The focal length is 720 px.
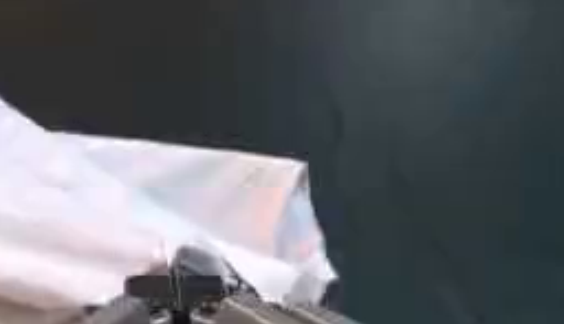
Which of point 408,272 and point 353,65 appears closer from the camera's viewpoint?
point 408,272

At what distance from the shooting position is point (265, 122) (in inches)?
14.43

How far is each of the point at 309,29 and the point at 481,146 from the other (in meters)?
0.12

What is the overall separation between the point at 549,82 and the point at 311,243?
21.4 centimetres

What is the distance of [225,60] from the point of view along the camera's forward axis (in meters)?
0.40

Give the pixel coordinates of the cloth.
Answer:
(122, 219)

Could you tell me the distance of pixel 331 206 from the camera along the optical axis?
0.33 metres

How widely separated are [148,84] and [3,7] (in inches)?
4.30

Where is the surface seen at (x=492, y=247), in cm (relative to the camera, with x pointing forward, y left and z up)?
(33.5, -8.8, -3.6)

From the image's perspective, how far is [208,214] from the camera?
0.928ft

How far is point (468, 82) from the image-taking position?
1.392 feet

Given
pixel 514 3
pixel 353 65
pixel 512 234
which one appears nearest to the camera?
pixel 512 234

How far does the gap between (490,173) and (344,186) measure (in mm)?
75

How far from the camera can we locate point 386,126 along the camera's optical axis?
38.3 cm

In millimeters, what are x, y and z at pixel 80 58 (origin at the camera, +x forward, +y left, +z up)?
(377, 109, 56)

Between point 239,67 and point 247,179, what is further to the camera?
point 239,67

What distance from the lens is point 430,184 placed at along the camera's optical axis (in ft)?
1.18

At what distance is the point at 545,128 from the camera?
406 mm
